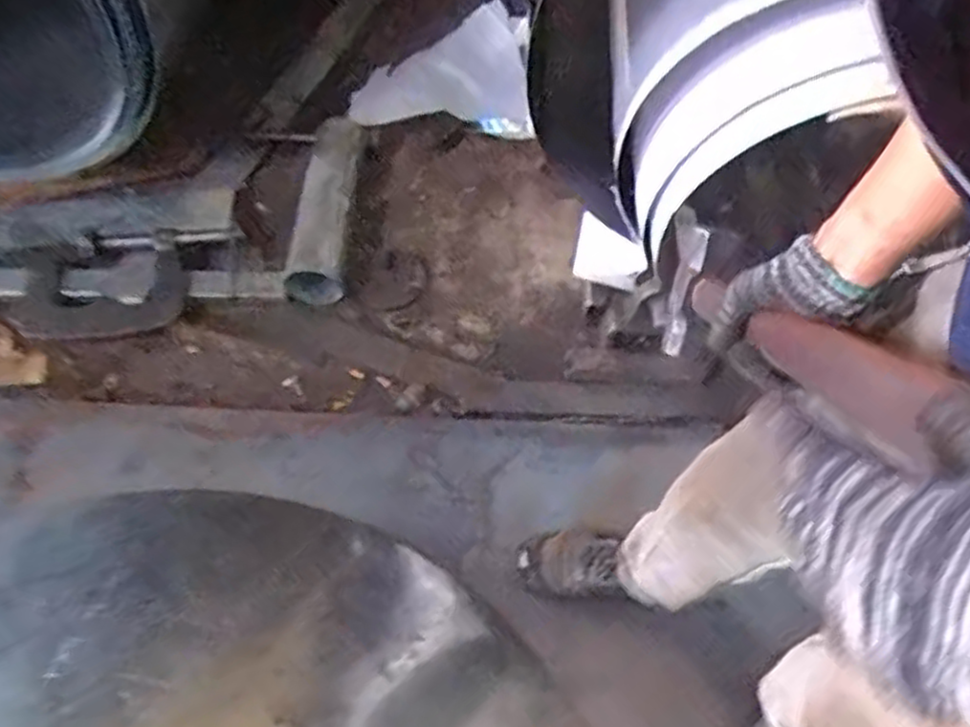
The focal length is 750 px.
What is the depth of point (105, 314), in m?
1.391
